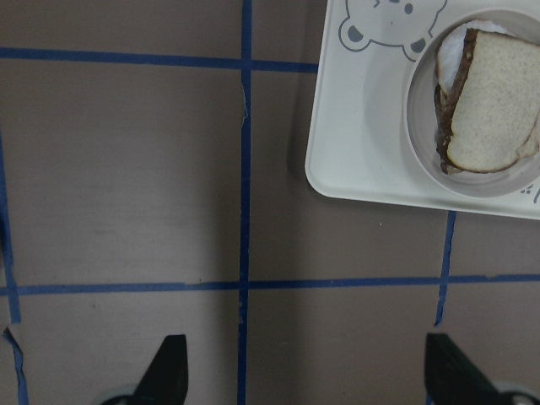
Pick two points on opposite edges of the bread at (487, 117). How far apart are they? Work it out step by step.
True size ≈ 13.9 cm
Opposite edges: (487, 32), (487, 172)
Apparent size = 172 - 32 = 140 px
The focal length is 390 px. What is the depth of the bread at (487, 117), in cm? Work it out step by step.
Distance from the camera = focal length * true size / apparent size = 390 * 13.9 / 140 = 38.7 cm
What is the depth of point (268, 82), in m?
0.40
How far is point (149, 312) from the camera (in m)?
0.43
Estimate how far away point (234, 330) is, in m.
0.44
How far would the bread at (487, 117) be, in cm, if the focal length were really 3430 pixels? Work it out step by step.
Distance from the camera = focal length * true size / apparent size = 3430 * 13.9 / 140 = 340.6 cm
